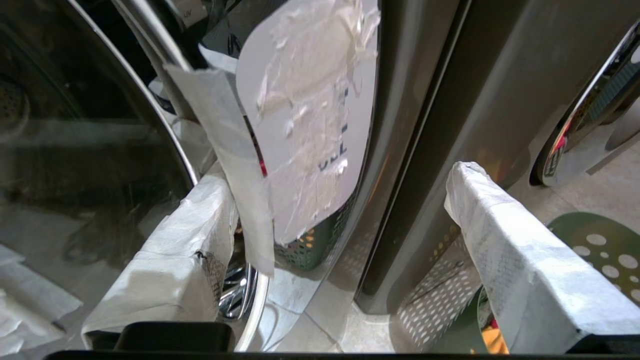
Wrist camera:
1. So is the point at x=400, y=25 further from the camera than 25 centimetres, would you say? Return a boolean.
False
2. What distance separates the point at x=418, y=129 from the camera? Use cm.
23.2
3. camera distance: the point at x=501, y=83 less than the point at x=488, y=35? Return a boolean.
False
4. The point at x=513, y=36 is how far from the camera? Use cm.
17.3
5. The point at x=484, y=151 further away than the point at x=408, y=93? Return a boolean.
True
6. Straight-line distance, the point at x=513, y=36 to the point at x=501, y=83? Use cm.
3.6
